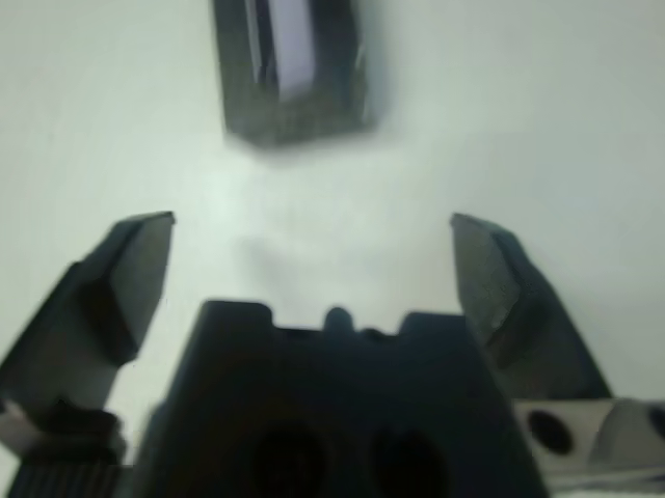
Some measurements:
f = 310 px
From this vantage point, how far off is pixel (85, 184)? That's 16.4 cm.
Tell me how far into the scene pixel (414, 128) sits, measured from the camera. Somewhere near 11.7 cm.
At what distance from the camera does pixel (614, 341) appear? 10.0 cm, roughly.
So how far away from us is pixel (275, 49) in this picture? It's 11.1 cm away.
